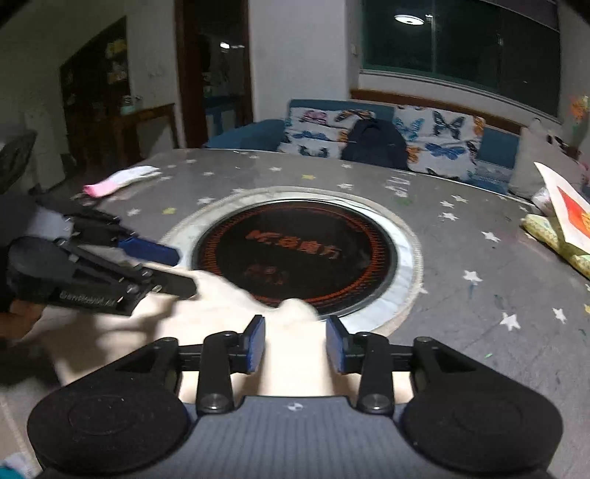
<question>Kindly provide the distance between pixel column 391, row 311 and the pink-and-white cloth at pixel column 118, row 178.</question>
<answer>About 0.588 m.</answer>
<question>Estimate the distance from the camera to the pink-and-white cloth at pixel column 118, row 178.</question>
<answer>About 0.497 m.</answer>
<question>Tell me the distance from the viewpoint to pixel column 406, row 240.</question>
<answer>About 0.310 m.</answer>
<question>Let me know the depth of pixel column 244, row 27.</question>
<answer>About 1.612 m.</answer>
<question>Which is the far one, pixel column 391, row 311 or pixel column 312, row 280?</question>
<answer>Pixel column 312, row 280.</answer>
<question>Farther one, pixel column 137, row 280 or pixel column 160, row 146?</question>
<answer>Pixel column 160, row 146.</answer>
<question>dist pixel column 312, row 280 to pixel column 137, row 280?</question>
<answer>About 0.159 m.</answer>
<question>Distance of pixel column 449, row 248 from the lens?</question>
<answer>About 0.291 m.</answer>
